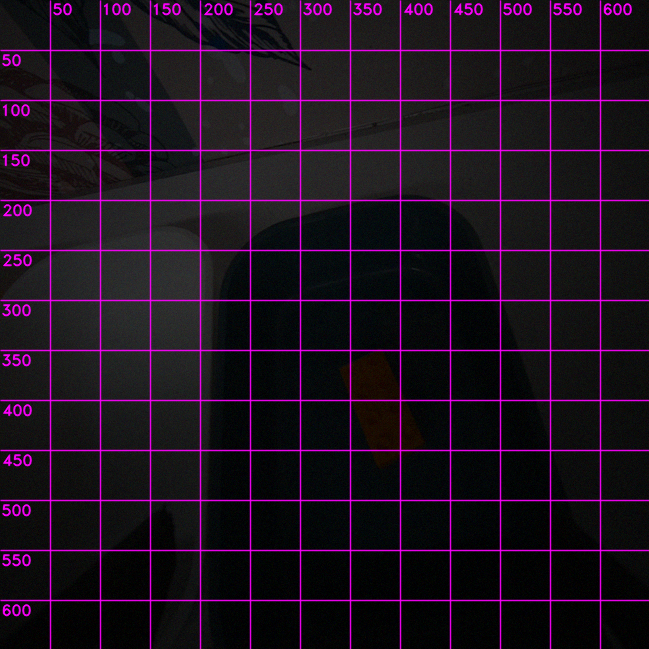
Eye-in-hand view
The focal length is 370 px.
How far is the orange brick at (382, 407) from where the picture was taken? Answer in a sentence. The distance from the camera to the orange brick at (382, 407) is 22.9 cm.
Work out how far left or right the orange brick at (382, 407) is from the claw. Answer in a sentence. Measured left/right from the fingertips, the orange brick at (382, 407) sits 1.8 cm to the right.
